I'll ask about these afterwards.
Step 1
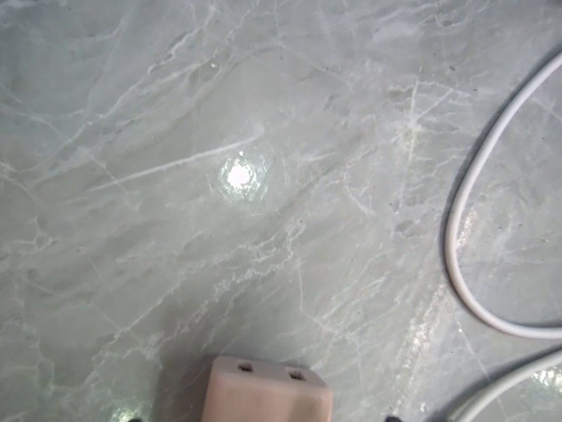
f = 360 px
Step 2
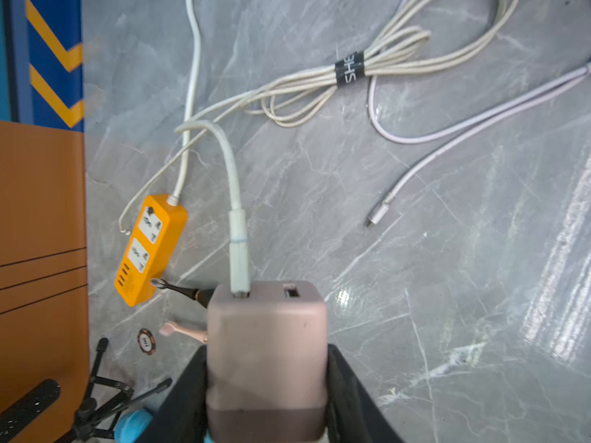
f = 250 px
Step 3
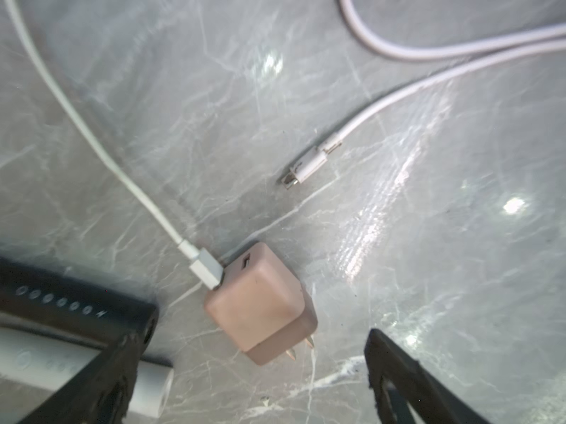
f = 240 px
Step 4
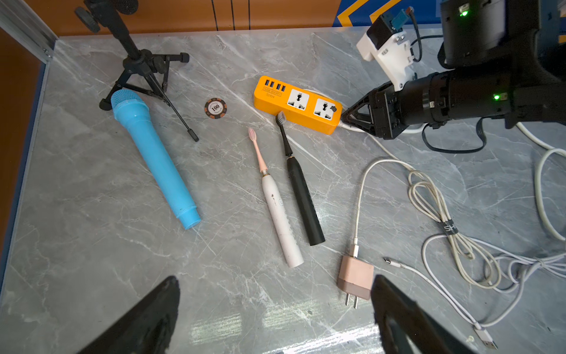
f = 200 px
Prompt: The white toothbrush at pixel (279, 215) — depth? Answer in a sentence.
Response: The distance from the camera to the white toothbrush at pixel (279, 215) is 300 mm.

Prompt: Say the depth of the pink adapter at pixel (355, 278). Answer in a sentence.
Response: The camera is separated from the pink adapter at pixel (355, 278) by 281 mm.

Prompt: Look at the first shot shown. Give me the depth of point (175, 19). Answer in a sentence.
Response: The image puts point (175, 19) at a depth of 144 mm.

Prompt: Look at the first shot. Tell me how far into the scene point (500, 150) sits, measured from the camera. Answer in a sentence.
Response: In camera coordinates, point (500, 150) has a depth of 158 mm.

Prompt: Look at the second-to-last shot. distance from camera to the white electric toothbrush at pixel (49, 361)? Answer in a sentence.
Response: From where the picture was taken, the white electric toothbrush at pixel (49, 361) is about 130 mm away.

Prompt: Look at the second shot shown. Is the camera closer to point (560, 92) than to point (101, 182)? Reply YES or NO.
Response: YES

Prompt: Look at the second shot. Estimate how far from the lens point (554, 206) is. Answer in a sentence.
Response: The range from the camera to point (554, 206) is 184 mm.

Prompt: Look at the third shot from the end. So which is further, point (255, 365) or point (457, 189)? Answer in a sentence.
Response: Of the pair point (255, 365) and point (457, 189), the one farther out is point (457, 189).

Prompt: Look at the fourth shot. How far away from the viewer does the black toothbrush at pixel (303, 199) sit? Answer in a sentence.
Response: From the lens, the black toothbrush at pixel (303, 199) is about 313 mm away.

